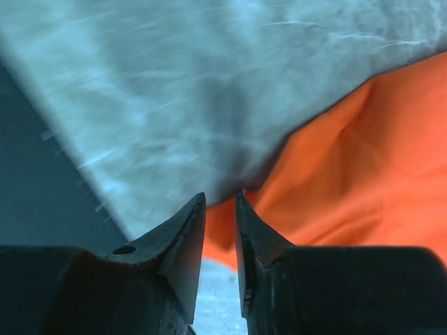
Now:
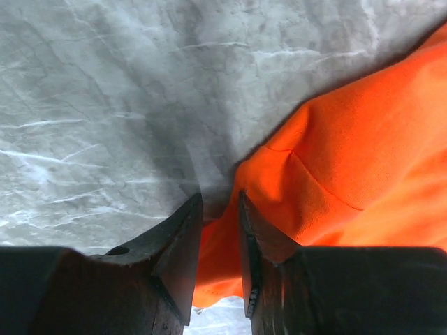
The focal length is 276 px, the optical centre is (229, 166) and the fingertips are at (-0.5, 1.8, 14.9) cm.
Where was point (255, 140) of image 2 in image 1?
[316, 112]
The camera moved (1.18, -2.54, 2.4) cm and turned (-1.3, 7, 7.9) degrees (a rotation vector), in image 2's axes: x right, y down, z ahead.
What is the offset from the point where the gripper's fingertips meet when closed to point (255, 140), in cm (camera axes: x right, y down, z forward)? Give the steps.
In image 1: (316, 112)
Lens distortion: small
Without the rotation = (316, 112) rotated by (1.3, -7, -7.9) degrees = (272, 98)
Disparity in y = 98 − 140 = -42 px
Pixels from centre = 98 − 166 = -68 px
Depth = (focal length × move down − pixels from centre × move ahead) ÷ disparity = (276 × (-2.54) − (-68) × 2.4) ÷ (-42) = (-701.04 − (-163.2)) ÷ (-42) = -537.84 ÷ (-42) = 12.8 cm
Right of the camera = (x − centre x) × depth ÷ focal length = (255 − 229) × 12.8 ÷ 276 = 1.2 cm
Down from the camera = (y − centre y) × depth ÷ focal length = (140 − 166) × 12.8 ÷ 276 = -1.2 cm
Offset = (right, down, depth) − fingertips = (1.2, -1.2, 12.8) − (-0.5, 1.8, 14.9) = (1.7, -3.0, -2.1) cm
Would the fingertips close on that exact spot? no
